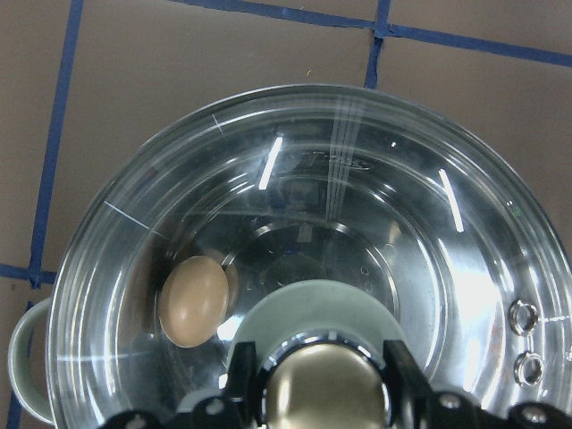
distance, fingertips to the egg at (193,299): 120 mm
